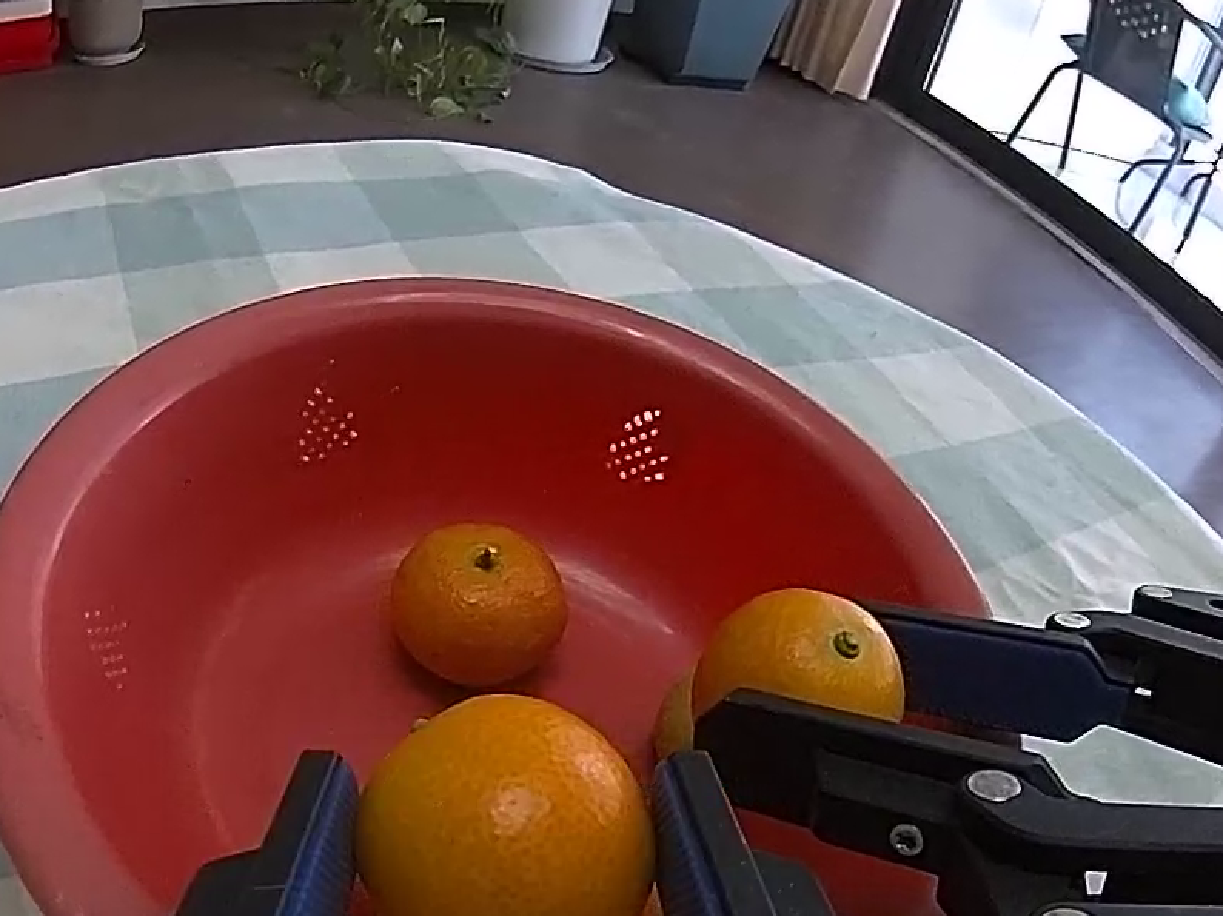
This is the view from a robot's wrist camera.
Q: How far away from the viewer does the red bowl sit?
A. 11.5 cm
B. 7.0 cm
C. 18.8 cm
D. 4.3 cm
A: C
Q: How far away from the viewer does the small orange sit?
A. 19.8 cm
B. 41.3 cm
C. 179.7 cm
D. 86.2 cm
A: A
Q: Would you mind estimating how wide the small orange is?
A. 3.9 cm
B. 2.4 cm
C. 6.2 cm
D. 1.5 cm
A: A
